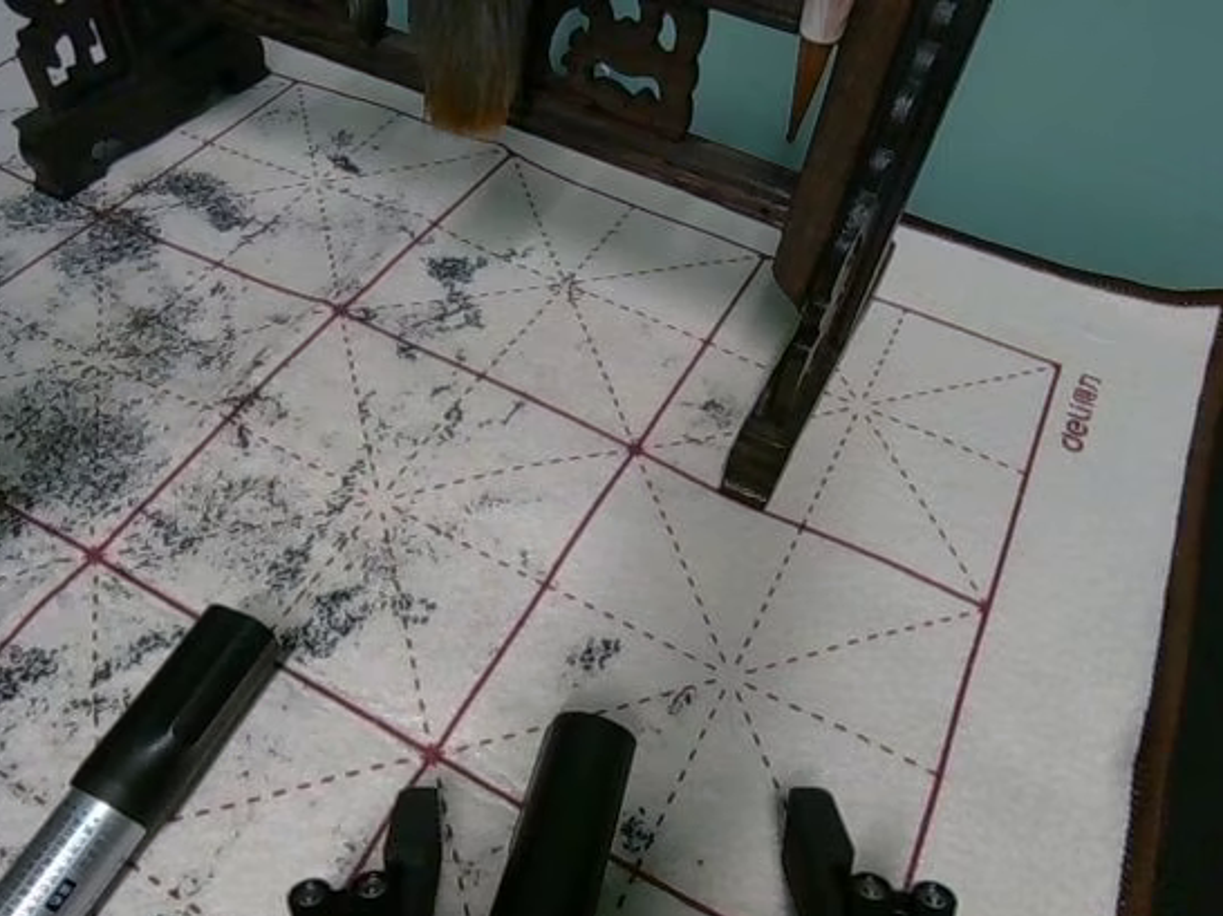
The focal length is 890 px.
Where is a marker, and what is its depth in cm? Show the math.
Pixel: (157, 751)
Edge pixels: (39, 831), (110, 886)
Size in pixels = √((110 − 39)² + (886 − 831)²) = 90 px
True size ≈ 1.7 cm
Depth = focal length × true size ÷ size in pixels = 890 × 1.7 ÷ 90 = 16.8 cm
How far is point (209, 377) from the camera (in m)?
0.250
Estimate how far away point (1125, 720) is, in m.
0.203
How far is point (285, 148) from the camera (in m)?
0.315
